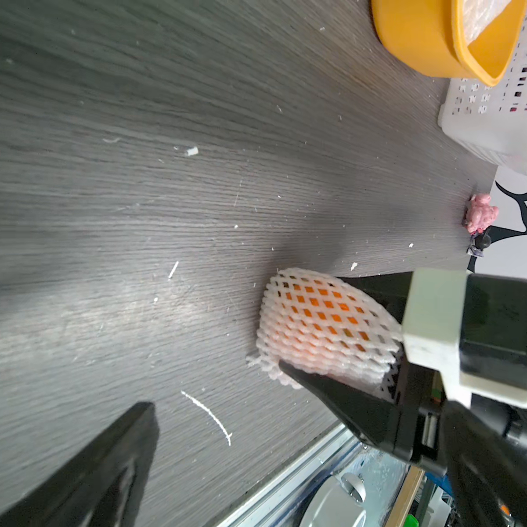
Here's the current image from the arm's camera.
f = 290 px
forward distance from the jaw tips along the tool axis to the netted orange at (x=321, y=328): 7.6 cm.
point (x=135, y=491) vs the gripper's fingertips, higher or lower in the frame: Lower.
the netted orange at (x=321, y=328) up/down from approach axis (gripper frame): Down 2.8 cm.
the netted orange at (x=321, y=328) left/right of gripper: Right.
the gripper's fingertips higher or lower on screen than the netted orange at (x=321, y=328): Lower.
